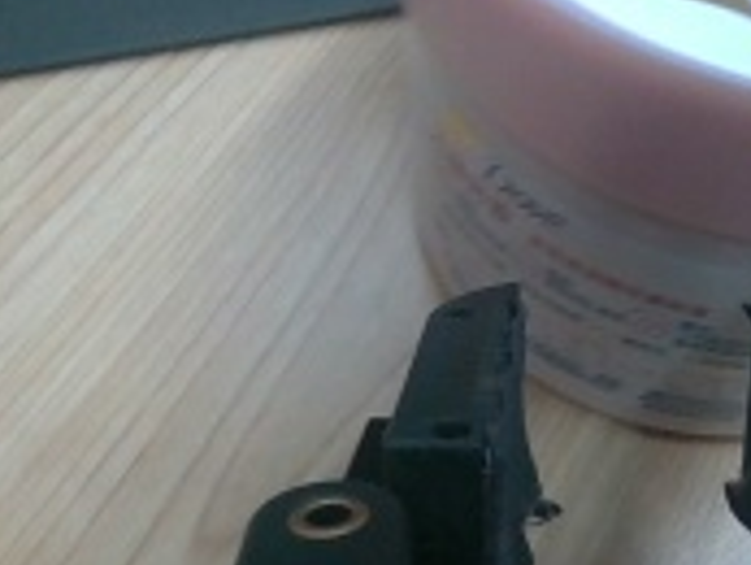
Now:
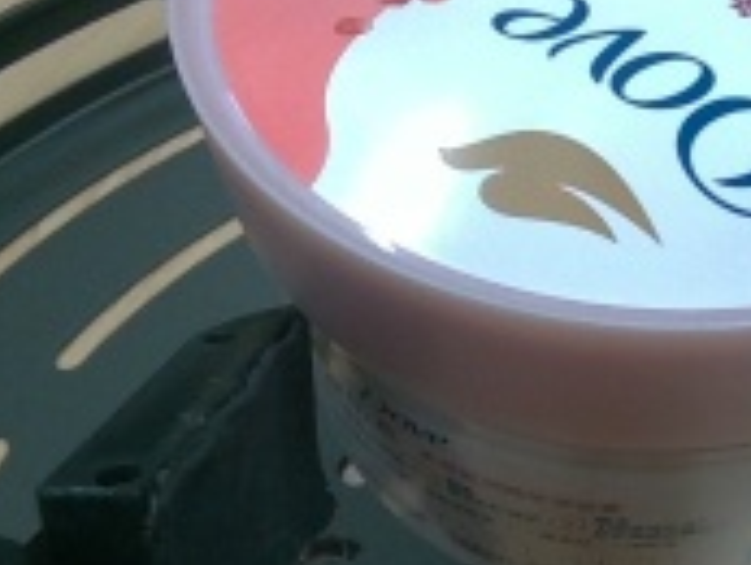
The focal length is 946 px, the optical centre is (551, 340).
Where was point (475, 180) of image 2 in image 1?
moved
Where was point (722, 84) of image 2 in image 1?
moved
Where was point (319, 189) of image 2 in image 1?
moved
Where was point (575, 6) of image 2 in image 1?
moved
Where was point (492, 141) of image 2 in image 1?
moved
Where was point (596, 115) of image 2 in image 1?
moved
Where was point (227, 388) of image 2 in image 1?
on the gripper
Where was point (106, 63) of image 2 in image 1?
out of view
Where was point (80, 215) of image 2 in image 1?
out of view
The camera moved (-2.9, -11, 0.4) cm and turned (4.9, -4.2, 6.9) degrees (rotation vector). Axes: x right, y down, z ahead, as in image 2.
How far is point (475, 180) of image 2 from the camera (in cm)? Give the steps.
In image 1: it moved, so can't triangulate
Depth by eye ≈ 7.1 cm
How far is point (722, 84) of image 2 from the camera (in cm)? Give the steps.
In image 1: it moved, so can't triangulate
Depth by eye ≈ 7.6 cm
